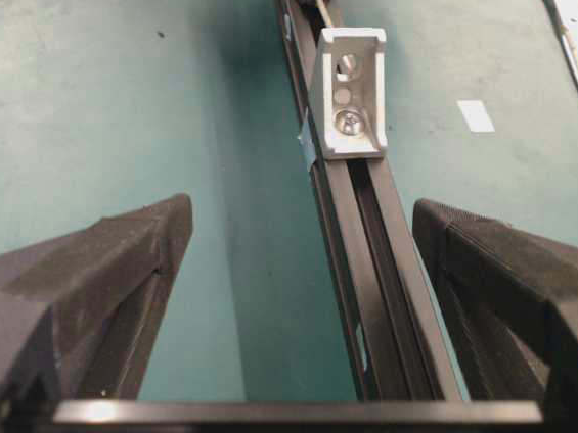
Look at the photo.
> hey which is further back, the rail located at 381,270 or the block located at 352,91
the block
> Need the block located at 352,91's length.
3.7 centimetres
> Jaw opening for the block located at 352,91?
2.3 centimetres
> Distance between the block located at 352,91 and the rail located at 381,270 please
5.8 centimetres
